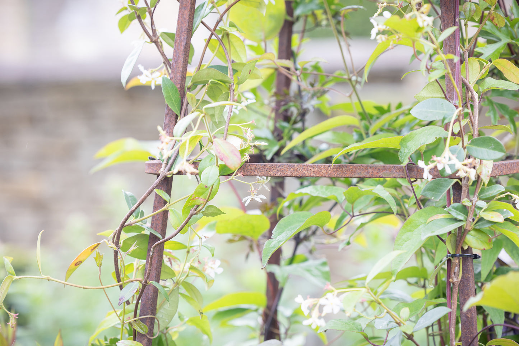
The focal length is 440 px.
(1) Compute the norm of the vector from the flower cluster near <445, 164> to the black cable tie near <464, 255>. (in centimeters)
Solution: 13.7
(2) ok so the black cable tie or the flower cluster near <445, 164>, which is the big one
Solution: flower cluster
